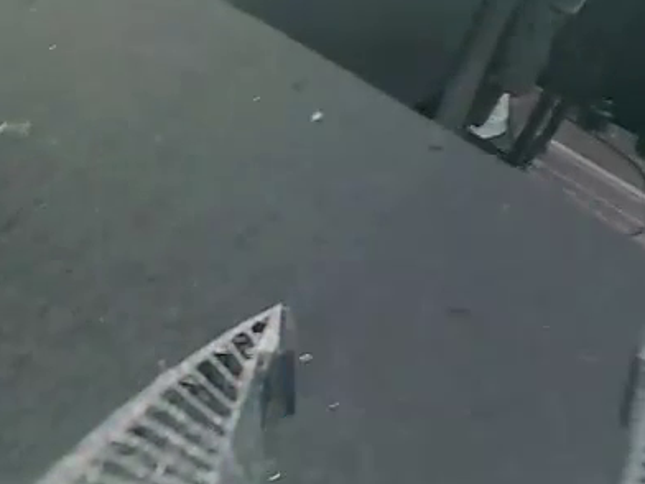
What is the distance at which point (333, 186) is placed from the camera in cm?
43.8

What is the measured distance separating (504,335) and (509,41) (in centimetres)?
37.2

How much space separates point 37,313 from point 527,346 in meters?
0.25

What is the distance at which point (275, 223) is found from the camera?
1.366 feet

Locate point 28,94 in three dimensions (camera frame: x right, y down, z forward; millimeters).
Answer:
(-172, -87, 444)

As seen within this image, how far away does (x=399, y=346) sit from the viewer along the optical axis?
384 mm

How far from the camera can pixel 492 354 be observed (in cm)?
38.8

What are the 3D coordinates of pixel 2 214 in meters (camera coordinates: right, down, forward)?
(-0.165, -0.014, 0.395)

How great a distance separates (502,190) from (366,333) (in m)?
0.14

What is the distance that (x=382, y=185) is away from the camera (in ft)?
1.46

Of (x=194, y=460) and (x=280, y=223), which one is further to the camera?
(x=280, y=223)

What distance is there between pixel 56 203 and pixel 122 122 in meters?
0.07

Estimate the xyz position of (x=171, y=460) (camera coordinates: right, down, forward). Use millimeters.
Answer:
(-19, 27, 98)

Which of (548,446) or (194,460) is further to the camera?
(548,446)

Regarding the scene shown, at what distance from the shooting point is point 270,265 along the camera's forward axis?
1.313 feet

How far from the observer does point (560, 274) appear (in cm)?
42.6

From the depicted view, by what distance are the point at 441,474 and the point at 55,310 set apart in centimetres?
19.8

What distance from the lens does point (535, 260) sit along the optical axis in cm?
42.8

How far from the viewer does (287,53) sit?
0.50 meters

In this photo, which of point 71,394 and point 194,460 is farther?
point 71,394

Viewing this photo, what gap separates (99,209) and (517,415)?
0.24m
